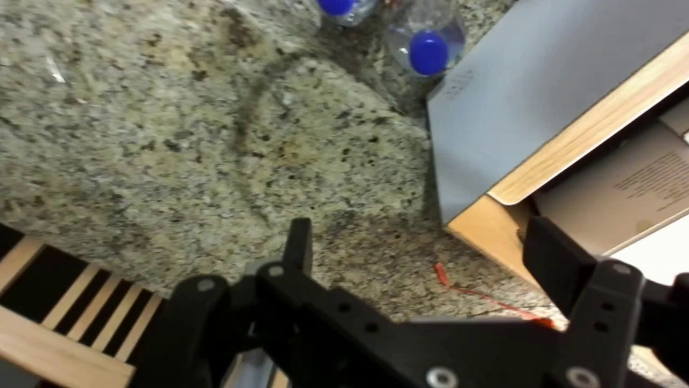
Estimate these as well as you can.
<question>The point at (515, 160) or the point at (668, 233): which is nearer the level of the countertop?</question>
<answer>The point at (668, 233)</answer>
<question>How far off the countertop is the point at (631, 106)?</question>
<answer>Around 5.0 centimetres</answer>
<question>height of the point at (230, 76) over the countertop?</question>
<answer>Around 0.0 centimetres</answer>
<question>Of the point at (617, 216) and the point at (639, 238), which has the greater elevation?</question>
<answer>The point at (639, 238)</answer>
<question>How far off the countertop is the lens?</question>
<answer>Around 37.5 centimetres</answer>
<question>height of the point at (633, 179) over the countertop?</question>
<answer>Around 4.4 centimetres</answer>
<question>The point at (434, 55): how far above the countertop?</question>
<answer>Around 6.2 centimetres</answer>
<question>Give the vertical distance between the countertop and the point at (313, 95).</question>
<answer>Around 0.0 centimetres</answer>
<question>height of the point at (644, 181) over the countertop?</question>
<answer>Around 5.4 centimetres</answer>
